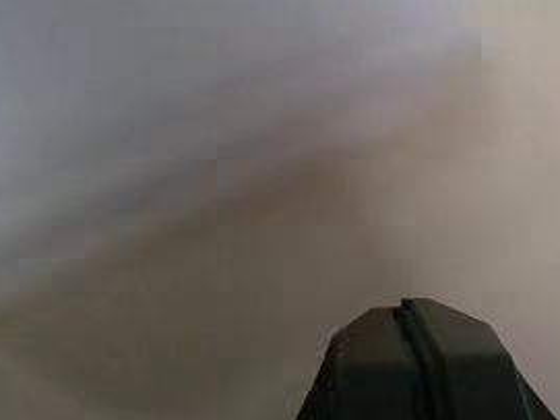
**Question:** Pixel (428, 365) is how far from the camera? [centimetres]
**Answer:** 7.1

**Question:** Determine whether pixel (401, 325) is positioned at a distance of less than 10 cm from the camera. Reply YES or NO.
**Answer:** YES

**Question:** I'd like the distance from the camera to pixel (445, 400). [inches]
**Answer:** 2.6

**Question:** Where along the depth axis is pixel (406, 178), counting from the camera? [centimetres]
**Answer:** 10.5

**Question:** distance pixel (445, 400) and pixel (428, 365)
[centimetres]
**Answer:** 0.5

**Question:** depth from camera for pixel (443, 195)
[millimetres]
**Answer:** 106

